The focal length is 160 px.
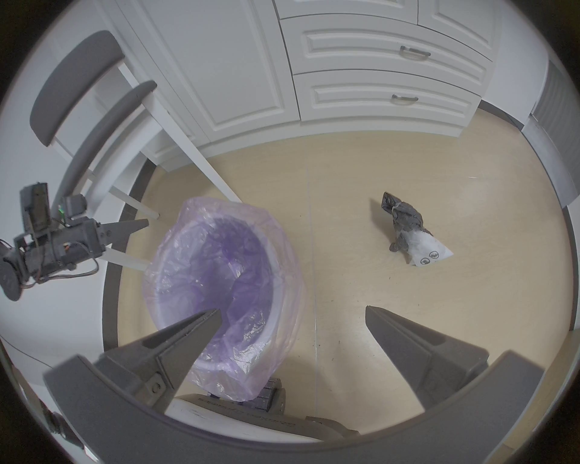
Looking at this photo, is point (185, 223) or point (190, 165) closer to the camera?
point (185, 223)

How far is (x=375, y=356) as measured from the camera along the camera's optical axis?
11.58 inches

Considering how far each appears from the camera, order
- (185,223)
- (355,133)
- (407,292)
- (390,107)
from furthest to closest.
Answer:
(355,133) > (390,107) > (407,292) > (185,223)

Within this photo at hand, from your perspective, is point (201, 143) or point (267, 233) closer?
point (267, 233)

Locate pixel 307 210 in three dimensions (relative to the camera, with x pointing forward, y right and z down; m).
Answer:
(0.477, 0.053, -0.069)

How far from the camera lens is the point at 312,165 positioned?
53.6 centimetres

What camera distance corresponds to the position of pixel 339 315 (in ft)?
1.157

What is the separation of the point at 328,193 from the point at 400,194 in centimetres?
23.5

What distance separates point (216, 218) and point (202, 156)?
190 millimetres

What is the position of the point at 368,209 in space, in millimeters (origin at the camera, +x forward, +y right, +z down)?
(435, 234, -69)

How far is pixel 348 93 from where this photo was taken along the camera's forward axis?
1.317 feet

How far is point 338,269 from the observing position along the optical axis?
0.396m

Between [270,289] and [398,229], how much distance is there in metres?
0.335

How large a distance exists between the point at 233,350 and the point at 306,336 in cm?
26.2

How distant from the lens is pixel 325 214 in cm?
45.9

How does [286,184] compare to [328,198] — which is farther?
[286,184]

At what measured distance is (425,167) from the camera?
1.444 feet

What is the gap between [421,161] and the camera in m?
0.451

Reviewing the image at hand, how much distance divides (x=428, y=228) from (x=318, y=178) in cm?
38.8

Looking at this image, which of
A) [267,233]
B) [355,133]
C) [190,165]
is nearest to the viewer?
[267,233]

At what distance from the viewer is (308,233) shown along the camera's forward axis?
1.472ft

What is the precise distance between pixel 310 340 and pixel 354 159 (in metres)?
0.590

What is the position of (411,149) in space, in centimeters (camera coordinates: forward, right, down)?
(47.9, 48.3, -33.3)
